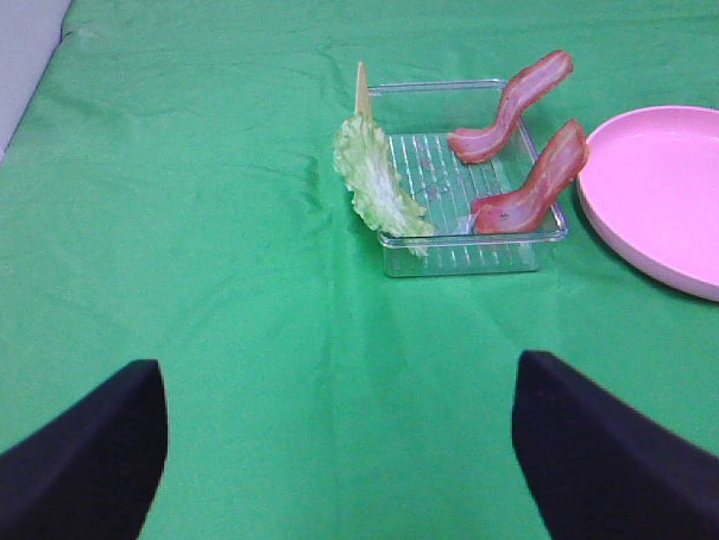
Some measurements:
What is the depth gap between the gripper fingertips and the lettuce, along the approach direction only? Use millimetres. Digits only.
304
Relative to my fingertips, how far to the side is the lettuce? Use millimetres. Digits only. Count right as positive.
38
